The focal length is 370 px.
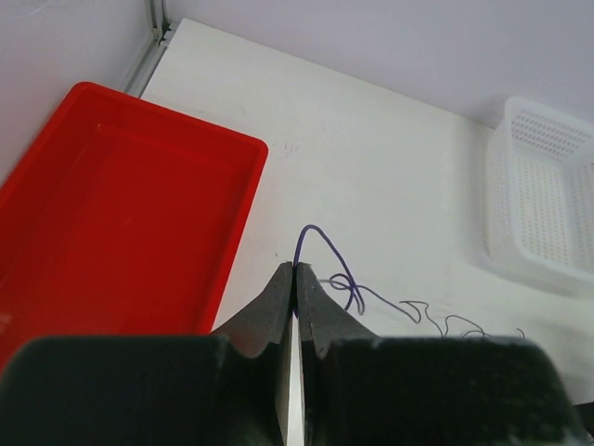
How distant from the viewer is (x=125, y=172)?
0.579 m

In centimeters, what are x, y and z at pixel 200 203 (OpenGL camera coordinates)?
(-14.1, 4.9, -57.8)

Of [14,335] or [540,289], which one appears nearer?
[14,335]

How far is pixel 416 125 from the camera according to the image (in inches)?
29.65

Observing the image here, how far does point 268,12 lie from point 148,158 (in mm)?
374

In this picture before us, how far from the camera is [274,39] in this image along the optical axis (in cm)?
73.6

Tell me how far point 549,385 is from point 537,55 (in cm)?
80.8

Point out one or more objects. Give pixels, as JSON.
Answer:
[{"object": "purple strand", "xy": [332, 245]}]

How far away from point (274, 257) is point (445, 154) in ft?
1.452

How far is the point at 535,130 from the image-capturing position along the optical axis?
717mm

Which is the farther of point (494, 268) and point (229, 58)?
point (229, 58)

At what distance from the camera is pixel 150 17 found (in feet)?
2.399

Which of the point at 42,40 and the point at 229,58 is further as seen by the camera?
the point at 229,58

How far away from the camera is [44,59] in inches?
18.69

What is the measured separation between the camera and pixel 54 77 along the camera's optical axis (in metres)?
0.504

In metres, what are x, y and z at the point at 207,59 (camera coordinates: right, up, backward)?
(-0.161, 0.352, -0.712)

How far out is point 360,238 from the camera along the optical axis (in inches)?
24.28

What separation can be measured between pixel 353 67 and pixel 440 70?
178mm
